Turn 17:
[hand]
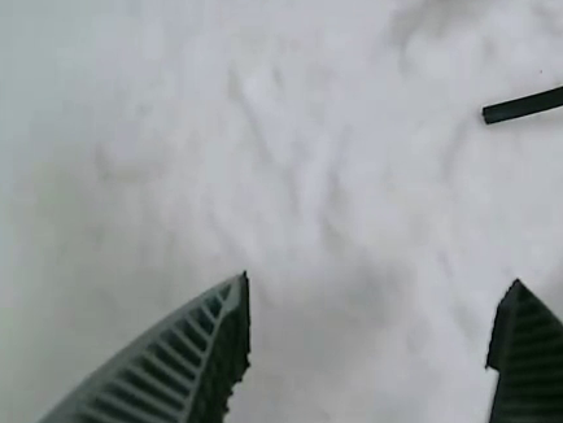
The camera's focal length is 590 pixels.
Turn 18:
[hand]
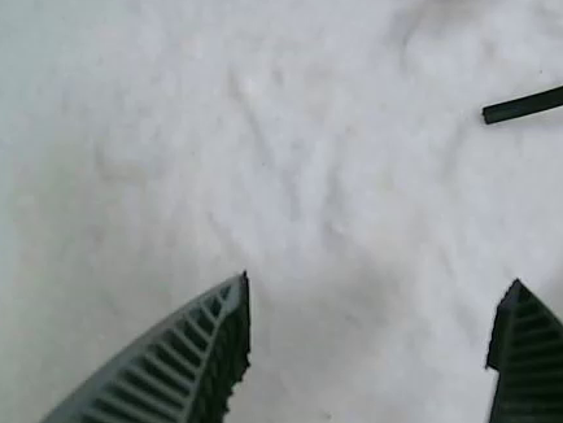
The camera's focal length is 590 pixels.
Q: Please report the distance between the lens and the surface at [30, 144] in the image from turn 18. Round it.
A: ~7 inches
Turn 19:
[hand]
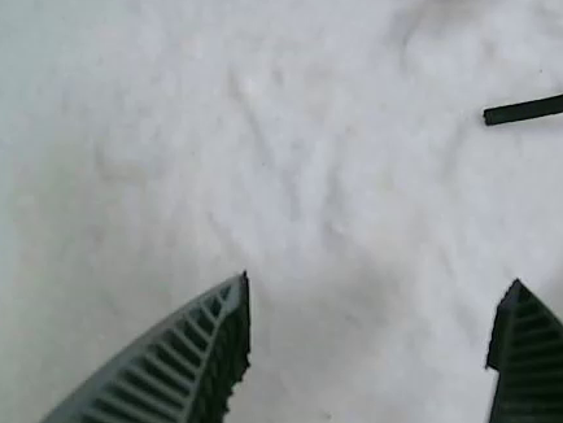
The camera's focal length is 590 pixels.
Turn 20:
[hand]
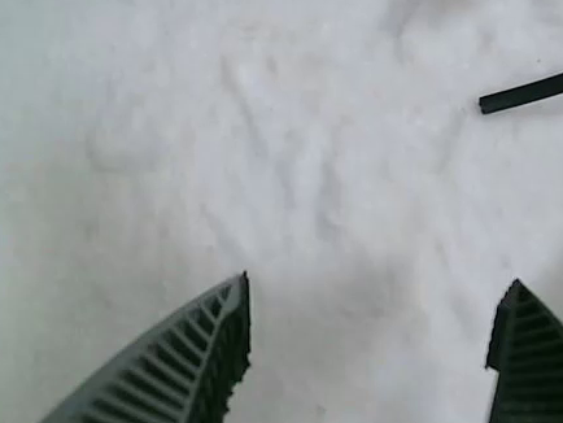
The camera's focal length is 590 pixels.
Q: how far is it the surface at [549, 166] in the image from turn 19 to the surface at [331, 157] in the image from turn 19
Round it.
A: ~2 inches
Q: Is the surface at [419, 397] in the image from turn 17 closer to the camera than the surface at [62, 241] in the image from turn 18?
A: yes
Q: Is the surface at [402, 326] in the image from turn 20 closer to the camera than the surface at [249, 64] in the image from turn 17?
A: yes
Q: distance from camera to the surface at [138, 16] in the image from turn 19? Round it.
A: ~7 inches
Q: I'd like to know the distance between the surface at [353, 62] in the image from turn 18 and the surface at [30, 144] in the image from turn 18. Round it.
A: ~4 inches
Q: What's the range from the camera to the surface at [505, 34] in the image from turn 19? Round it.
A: ~6 inches
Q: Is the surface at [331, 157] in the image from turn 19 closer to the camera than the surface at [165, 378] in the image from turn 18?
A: no
